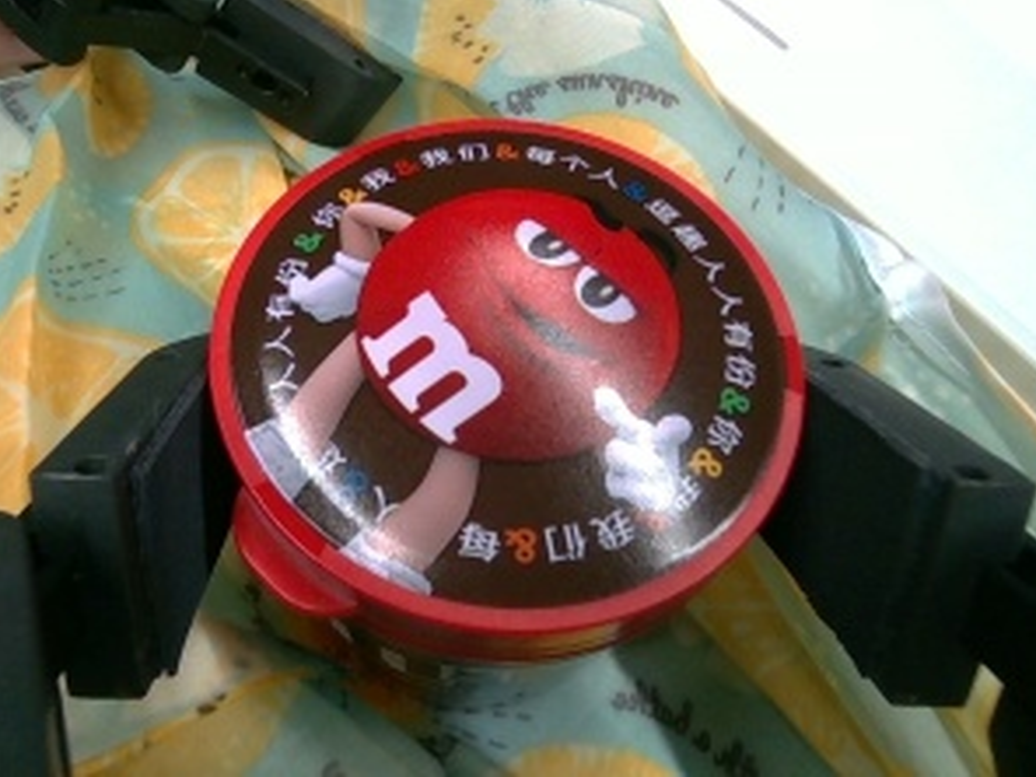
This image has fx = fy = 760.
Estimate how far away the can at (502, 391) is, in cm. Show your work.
Physical span ≈ 5.4 cm
Opposite edges: (223, 431), (798, 349)
Span in the image = √((798 − 223)² + (431 − 349)²) = 581 px
Depth = focal length × physical span / span in the image = 760 × 5.4 / 581 = 7.1 cm
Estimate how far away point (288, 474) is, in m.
0.065
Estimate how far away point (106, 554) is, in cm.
6.7
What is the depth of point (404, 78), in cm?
15.6
